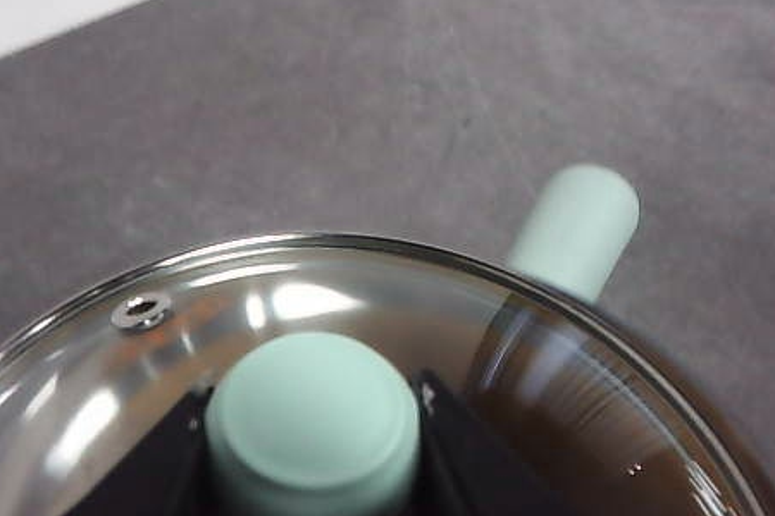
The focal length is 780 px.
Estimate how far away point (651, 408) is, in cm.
16.0
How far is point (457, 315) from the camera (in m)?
0.181
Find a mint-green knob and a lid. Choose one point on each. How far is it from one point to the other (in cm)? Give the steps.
Mint-green knob: pixel (310, 420), depth ≈ 10.6 cm
Lid: pixel (69, 394), depth ≈ 16.4 cm
Gap in the image plane ≈ 5.2 cm
Depth gap = 16.4 - 10.6 = 5.8 cm
Straight-line distance = √(gap in the image plane² + depth gap²) = √(5.2² + 5.8²) = 7.8 cm
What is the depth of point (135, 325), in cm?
17.5
